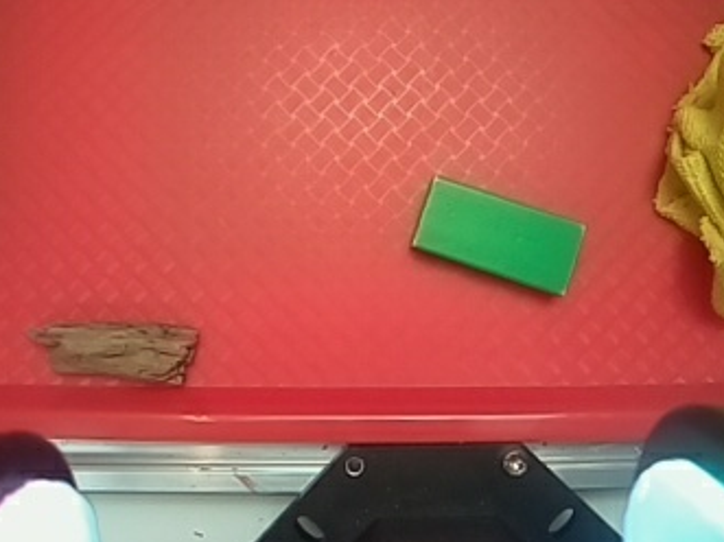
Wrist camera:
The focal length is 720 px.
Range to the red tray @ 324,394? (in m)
roughly 0.292 metres
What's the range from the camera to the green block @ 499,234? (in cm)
roughly 28.6 centimetres
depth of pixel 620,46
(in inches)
roughly 11.7 inches
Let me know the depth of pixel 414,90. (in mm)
roughly 297 millimetres
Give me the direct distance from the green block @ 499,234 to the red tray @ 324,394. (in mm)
roughly 94 millimetres
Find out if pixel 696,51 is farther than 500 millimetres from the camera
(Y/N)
N
